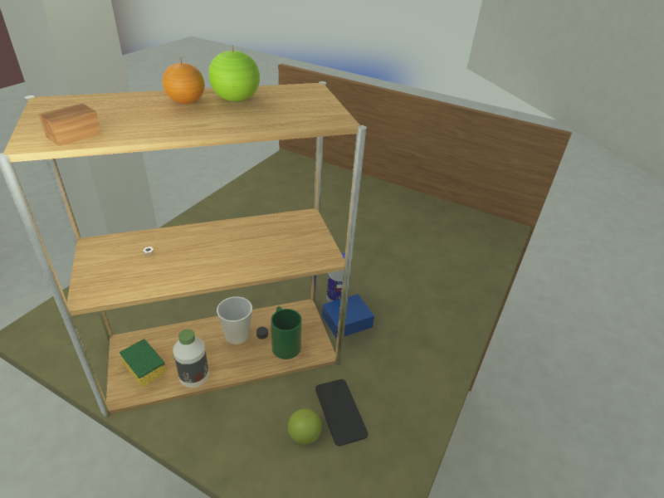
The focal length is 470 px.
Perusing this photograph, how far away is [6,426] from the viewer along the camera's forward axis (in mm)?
1820

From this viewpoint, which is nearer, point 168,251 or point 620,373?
point 168,251

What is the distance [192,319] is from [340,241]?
498 mm

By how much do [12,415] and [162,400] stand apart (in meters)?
1.338

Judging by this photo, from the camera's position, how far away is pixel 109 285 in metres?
0.804

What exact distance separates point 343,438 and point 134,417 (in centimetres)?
40.7

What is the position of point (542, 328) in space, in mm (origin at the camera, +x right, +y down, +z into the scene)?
(1072, 404, 2405)

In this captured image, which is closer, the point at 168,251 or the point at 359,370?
the point at 168,251

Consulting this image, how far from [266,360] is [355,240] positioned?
1.709ft

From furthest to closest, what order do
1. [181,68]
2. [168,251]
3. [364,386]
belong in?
[364,386] → [168,251] → [181,68]

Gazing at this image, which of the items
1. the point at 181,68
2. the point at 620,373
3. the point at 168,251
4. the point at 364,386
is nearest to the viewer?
the point at 181,68

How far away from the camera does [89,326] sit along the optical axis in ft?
3.597

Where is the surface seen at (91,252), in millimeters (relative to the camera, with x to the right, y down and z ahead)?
(-442, 7, 869)

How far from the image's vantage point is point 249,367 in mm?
1020

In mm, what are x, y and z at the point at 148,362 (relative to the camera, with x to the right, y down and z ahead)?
(-377, 233, 973)

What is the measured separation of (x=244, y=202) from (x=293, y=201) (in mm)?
161

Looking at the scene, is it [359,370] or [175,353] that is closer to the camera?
[175,353]

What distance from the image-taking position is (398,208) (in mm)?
1580

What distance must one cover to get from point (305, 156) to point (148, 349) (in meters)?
1.059

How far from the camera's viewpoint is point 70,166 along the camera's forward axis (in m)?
2.023

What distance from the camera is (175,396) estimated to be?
95.2 cm

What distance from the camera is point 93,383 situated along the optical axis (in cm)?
85.2

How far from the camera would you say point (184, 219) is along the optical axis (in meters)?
1.459
